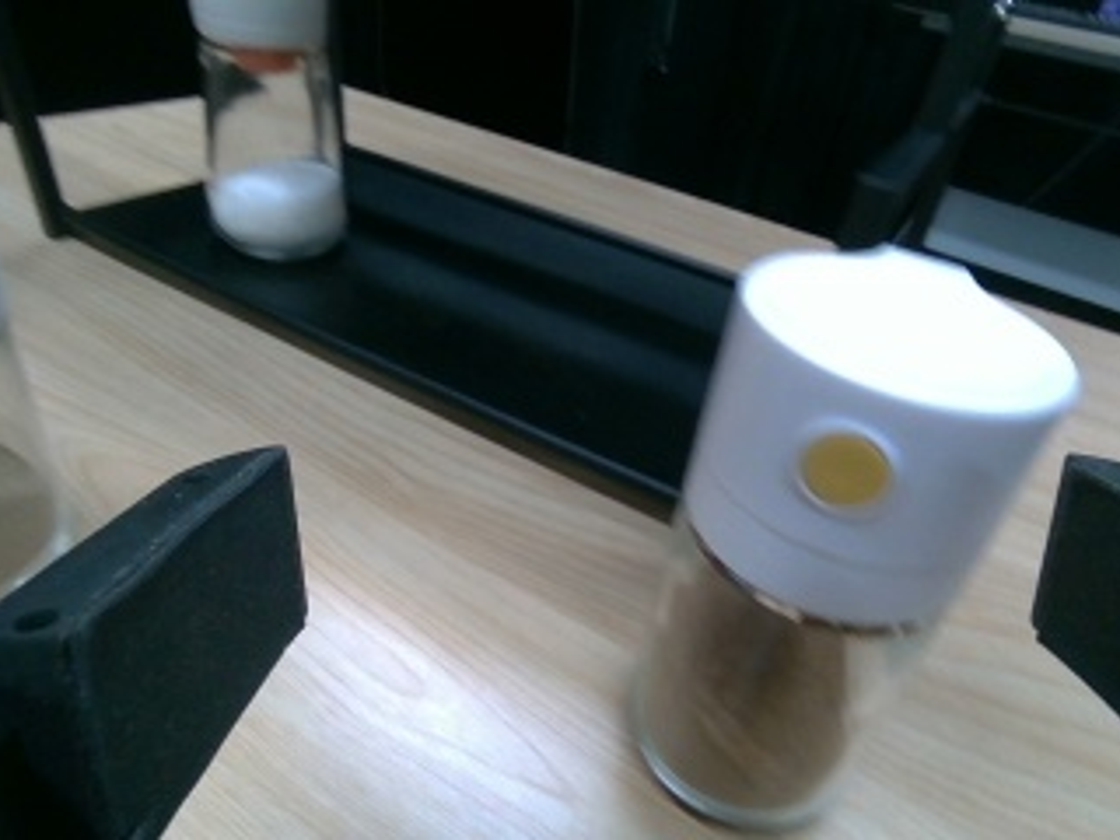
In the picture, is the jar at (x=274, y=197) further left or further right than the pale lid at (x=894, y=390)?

Left.

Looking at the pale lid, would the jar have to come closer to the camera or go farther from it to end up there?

Closer.

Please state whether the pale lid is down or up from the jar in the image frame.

Down.

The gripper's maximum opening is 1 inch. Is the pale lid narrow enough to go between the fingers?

No.

